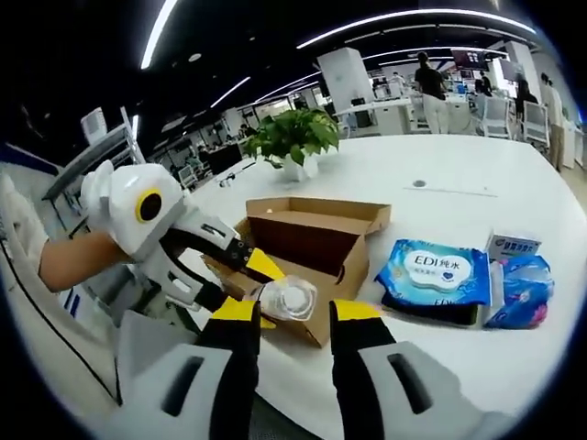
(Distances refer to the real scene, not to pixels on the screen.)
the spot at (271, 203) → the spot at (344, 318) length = 45.3 centimetres
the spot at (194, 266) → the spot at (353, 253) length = 48.5 centimetres
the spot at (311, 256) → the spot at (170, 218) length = 27.6 centimetres
